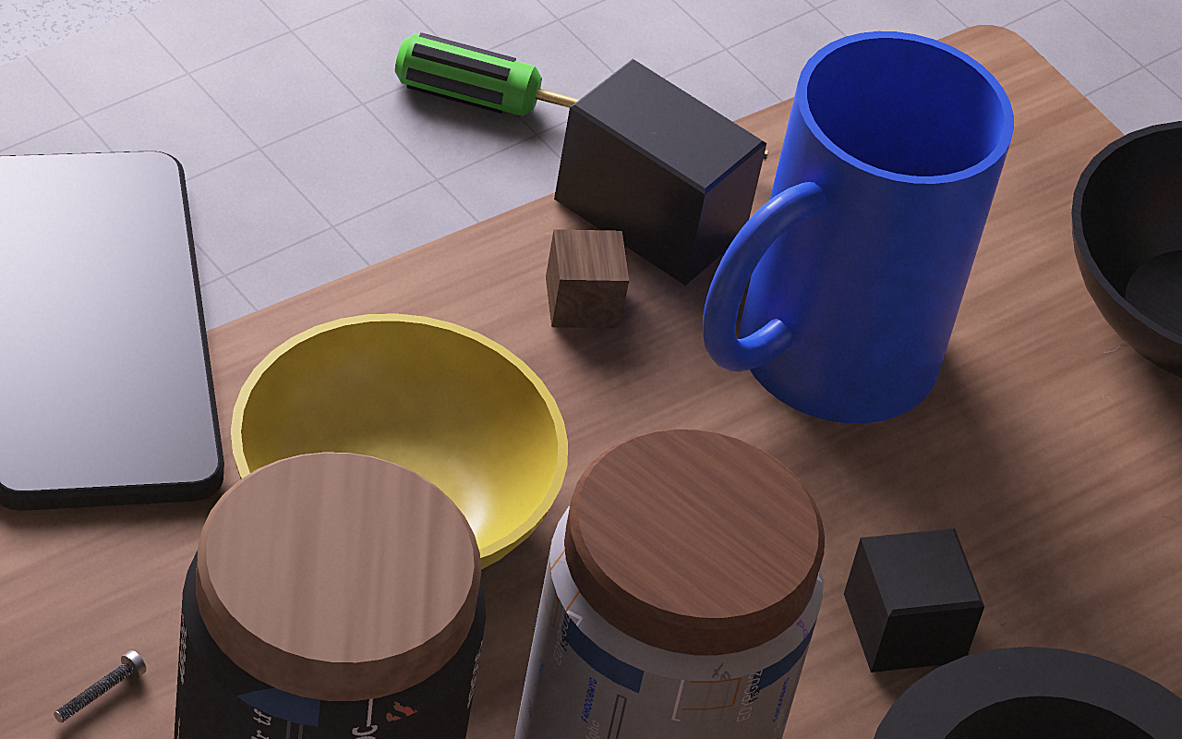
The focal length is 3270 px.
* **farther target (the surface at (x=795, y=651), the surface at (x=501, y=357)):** The surface at (x=501, y=357)
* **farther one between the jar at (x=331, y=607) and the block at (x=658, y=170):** The block
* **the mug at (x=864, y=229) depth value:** 96.6 cm
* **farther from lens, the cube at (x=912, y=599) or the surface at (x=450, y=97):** The surface at (x=450, y=97)
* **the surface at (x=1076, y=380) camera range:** 105.3 cm
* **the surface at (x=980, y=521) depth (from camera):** 100.7 cm
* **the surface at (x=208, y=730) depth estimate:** 82.4 cm
